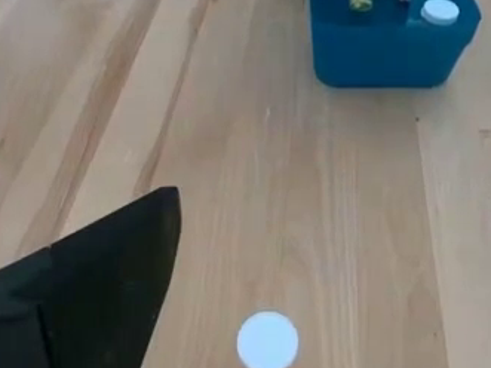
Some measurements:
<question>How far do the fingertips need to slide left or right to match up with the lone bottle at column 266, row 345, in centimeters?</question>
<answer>2.2 to the left</answer>
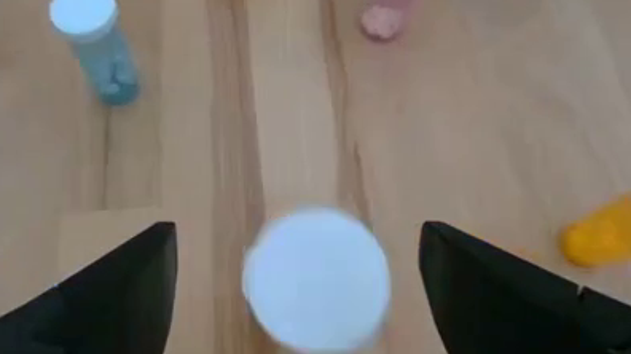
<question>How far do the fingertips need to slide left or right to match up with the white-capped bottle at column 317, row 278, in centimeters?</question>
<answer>1.1 to the right</answer>
